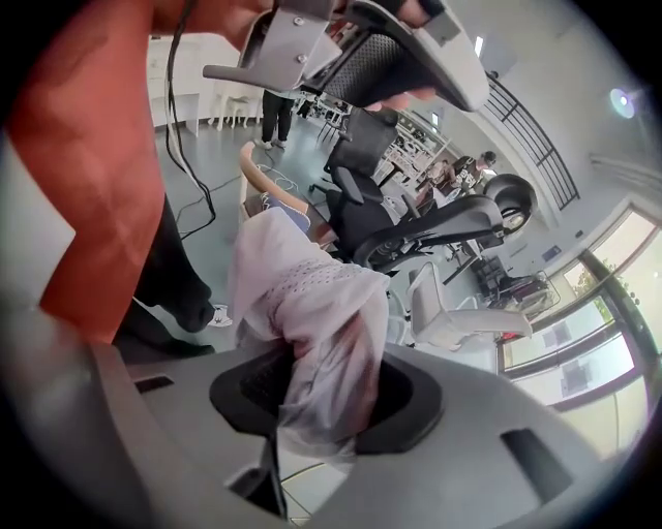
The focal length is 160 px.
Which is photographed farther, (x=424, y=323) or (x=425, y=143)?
(x=425, y=143)

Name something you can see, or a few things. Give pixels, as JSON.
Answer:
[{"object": "white clothing", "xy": [301, 290]}]

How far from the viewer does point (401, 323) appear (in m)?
1.13

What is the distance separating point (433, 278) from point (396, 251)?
0.28 metres

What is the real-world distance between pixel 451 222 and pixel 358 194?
15.93 inches

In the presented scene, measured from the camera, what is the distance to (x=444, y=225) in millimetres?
462

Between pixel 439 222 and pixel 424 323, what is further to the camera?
pixel 424 323

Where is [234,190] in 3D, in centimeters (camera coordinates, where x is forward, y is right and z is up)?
(125.9, -91.0, 67.4)

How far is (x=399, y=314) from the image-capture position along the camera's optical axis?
1.25 metres

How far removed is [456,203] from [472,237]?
0.39 meters

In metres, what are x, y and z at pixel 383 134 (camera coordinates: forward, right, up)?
(1.276, 0.529, 1.289)

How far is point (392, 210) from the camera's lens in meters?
2.73

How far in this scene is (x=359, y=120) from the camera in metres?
1.14

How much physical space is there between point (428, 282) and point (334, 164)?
4.151 ft

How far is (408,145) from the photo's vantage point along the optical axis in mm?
3366

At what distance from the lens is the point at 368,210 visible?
115.3 cm

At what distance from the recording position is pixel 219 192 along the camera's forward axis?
117.7 cm
